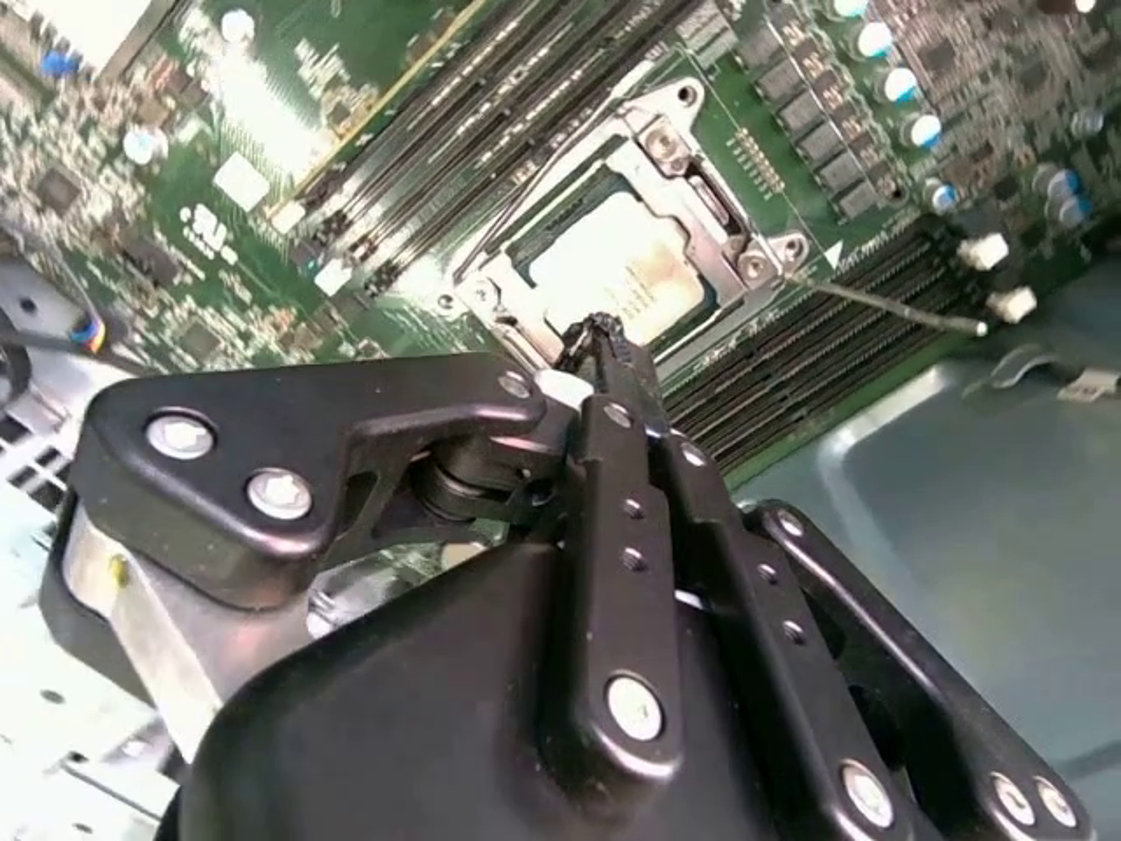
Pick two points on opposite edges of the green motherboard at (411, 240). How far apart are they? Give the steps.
Physical size ≈ 33.0 cm
Endpoints: (37, 240), (1092, 240)
Size in the image = 1092 - 37 = 1055 px
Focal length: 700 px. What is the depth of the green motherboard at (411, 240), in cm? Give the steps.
Depth = focal length · physical size / size in the image = 700 · 33.0 / 1055 = 21.9 cm
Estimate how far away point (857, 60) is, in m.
0.188
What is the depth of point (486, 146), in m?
0.199
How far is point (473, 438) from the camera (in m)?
0.110
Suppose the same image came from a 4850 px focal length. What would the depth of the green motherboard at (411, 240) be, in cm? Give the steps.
Depth = focal length · physical size / size in the image = 4850 · 33.0 / 1055 = 151.7 cm
